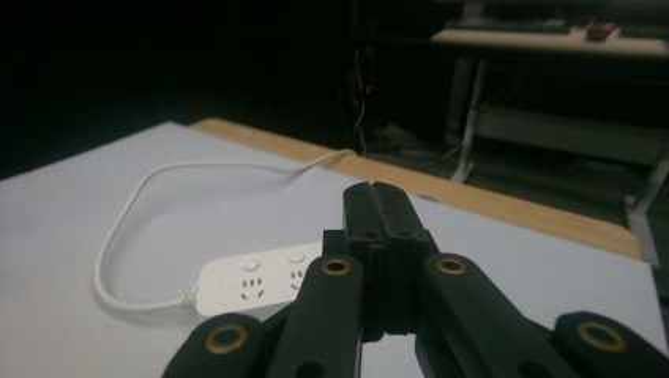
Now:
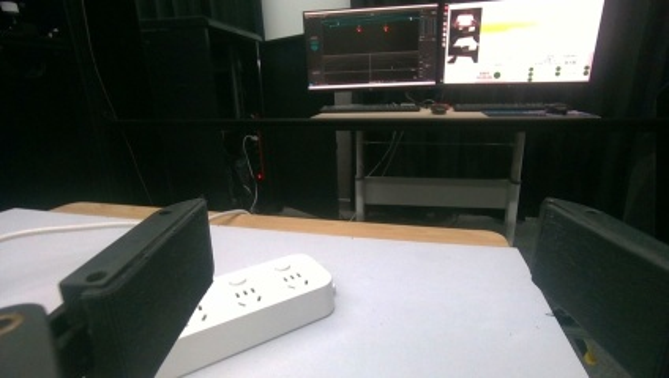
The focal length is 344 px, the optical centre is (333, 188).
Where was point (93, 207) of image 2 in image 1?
[223, 127]
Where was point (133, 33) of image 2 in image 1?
out of view
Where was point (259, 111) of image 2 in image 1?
[376, 18]
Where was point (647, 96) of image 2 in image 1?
out of view
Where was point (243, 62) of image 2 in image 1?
out of view
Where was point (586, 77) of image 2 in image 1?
out of view
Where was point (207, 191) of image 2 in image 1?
[317, 105]
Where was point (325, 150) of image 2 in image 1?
[442, 69]
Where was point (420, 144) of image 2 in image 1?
[559, 71]
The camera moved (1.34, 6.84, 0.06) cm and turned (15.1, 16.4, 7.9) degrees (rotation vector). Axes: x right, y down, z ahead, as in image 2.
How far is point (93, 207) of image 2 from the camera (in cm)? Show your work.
In image 1: (223, 127)
Lens distortion: small
Without the rotation = (223, 127) rotated by (-15.1, -16.4, -7.9) degrees = (99, 242)
Disparity in y = 242 - 207 = 35 px
Pixels from centre = 242 - 188 = 54 px
Depth = (focal length · move down - pixels from centre · move ahead) / disparity = (344 · 6.84 - 54 · 0.06) / 35 = (2352.96 - 3.24) / 35 = 2349.72 / 35 = 67.1 cm
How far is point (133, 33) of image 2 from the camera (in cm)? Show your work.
In image 1: out of view, so can't triangulate
Depth by eye ≈ 138.4 cm
